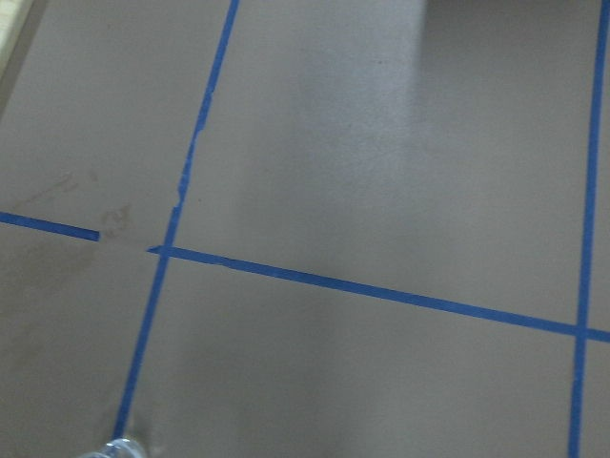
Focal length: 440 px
| the surface at 432,413 depth (from camera) (centimeters) | 40 |
| est. distance the surface at 554,242 to the surface at 432,413 (centimeters) | 20 |
| the surface at 182,398 camera distance (centimeters) | 41 |
